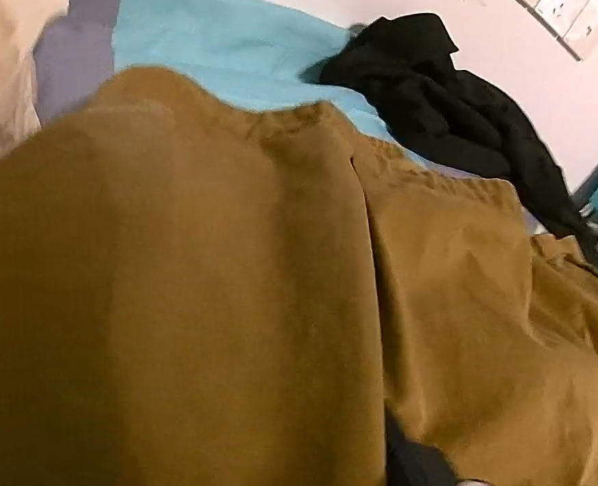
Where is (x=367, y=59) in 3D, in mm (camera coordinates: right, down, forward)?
(63, -160, 340)

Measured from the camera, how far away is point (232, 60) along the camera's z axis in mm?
330

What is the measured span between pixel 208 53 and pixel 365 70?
13.0 centimetres

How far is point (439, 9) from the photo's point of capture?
1.260 feet

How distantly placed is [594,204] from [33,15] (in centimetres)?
97.1

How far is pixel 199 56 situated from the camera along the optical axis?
0.31 metres

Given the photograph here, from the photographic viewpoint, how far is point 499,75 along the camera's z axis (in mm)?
476

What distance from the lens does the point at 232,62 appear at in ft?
1.08

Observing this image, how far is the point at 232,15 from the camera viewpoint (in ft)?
1.05

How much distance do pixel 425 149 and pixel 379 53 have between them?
9.4cm

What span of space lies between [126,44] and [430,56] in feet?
0.82

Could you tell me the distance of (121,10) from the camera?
272mm

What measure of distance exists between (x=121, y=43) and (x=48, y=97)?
0.11m

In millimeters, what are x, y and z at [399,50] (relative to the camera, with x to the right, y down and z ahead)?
(92, -170, 336)

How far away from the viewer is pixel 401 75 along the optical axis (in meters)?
0.33

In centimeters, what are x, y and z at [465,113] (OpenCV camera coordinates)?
(15.5, -12.2, 35.4)

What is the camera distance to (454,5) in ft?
1.25

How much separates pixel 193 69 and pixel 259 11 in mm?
93
